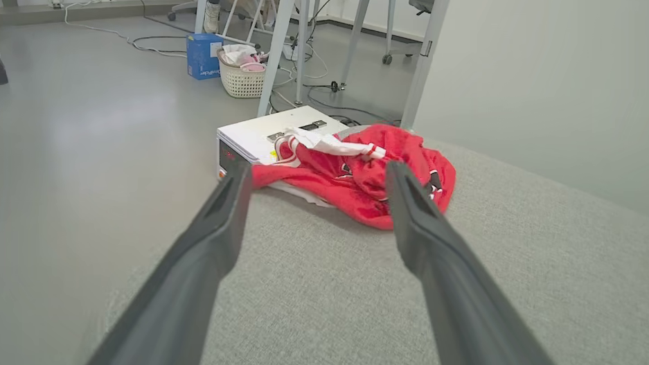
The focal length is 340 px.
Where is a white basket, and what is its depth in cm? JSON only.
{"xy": [241, 82], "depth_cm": 143.0}
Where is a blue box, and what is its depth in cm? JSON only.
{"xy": [204, 43], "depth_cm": 156.2}
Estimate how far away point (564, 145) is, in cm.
62.2
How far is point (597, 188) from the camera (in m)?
0.61
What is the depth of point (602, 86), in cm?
55.6
